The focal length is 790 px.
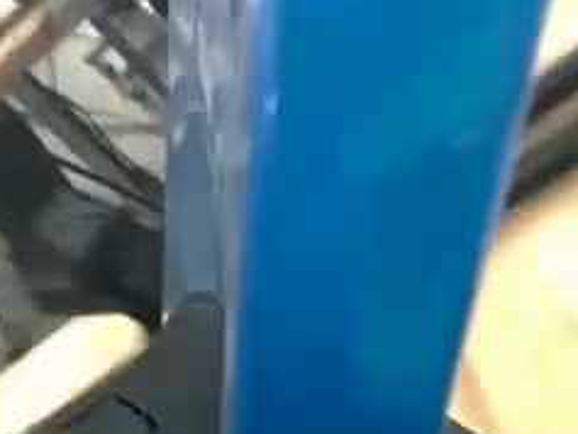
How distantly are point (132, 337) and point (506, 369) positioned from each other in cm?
31.6

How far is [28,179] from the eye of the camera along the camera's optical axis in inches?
18.13

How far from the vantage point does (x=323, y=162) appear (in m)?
0.05

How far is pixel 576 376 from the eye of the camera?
1.400 ft

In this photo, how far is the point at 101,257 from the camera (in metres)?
0.47

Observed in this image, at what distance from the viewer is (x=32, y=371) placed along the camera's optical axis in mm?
720

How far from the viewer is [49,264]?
470 mm

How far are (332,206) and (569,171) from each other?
50.1cm

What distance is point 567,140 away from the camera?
51.9 centimetres

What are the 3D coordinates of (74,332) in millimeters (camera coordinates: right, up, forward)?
(-203, -110, 727)

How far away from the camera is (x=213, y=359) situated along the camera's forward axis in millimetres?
83

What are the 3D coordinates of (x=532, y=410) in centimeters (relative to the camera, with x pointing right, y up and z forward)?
(12.0, -9.8, 42.7)

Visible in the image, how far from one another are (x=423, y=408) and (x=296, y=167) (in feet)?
0.06

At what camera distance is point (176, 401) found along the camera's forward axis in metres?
0.07

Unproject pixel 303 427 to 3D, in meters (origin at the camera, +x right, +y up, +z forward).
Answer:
(0.001, -0.014, 0.055)
